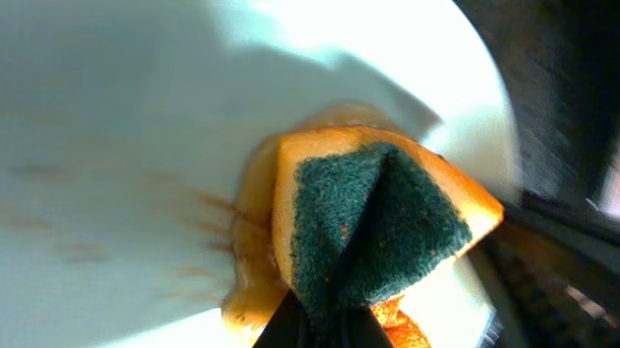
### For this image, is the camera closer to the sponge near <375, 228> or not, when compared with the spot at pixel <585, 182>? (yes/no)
Yes

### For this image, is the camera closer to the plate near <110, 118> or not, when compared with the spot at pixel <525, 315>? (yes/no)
Yes

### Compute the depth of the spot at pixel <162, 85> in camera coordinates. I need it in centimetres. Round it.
About 7 centimetres

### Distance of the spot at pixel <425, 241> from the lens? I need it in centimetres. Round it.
About 8 centimetres

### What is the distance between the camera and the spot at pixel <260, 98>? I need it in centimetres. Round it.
About 8 centimetres

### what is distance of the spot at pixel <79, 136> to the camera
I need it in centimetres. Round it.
About 6 centimetres

